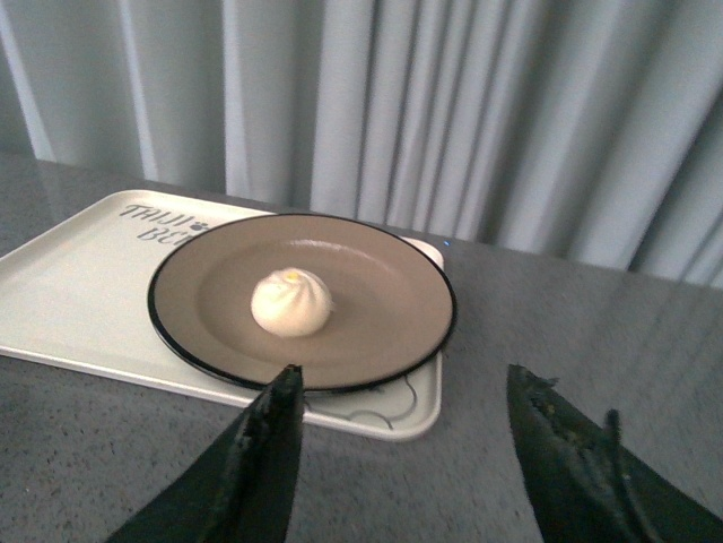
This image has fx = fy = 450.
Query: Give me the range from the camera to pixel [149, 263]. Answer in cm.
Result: 43.6
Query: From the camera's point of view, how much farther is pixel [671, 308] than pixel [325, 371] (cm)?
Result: 17.5
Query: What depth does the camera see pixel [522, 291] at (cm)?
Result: 48.0
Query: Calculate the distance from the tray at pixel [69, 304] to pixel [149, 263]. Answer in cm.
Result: 8.4
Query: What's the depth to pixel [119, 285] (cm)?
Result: 40.1
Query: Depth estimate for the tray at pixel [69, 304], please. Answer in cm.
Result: 37.1
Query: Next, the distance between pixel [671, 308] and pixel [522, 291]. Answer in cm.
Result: 16.3
